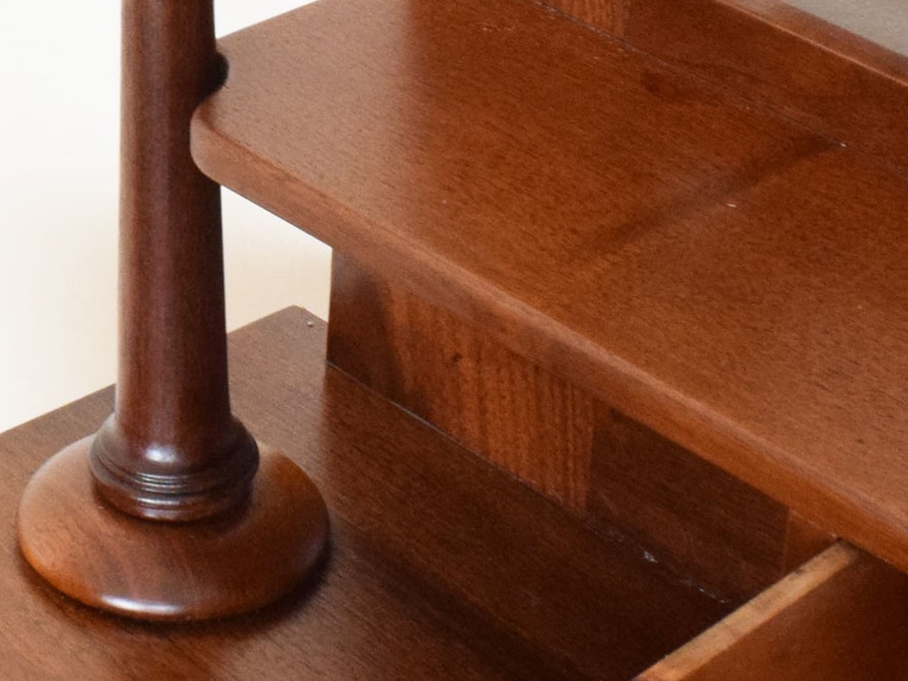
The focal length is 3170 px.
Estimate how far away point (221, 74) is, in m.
1.06
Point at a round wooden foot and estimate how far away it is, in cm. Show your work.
Position in the image: (170, 547)
Edge pixels: (18, 538), (326, 547)
Span in pixels = √((326 − 18)² + (547 − 538)²) = 308 px
Physical span ≈ 10.5 cm
Distance = focal length × physical span ÷ span in pixels = 3170 × 10.5 ÷ 308 = 108.1 cm
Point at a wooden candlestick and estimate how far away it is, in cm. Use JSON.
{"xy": [169, 386], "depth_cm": 107.3}
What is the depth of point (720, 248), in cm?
96.3
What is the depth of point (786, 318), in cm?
93.4
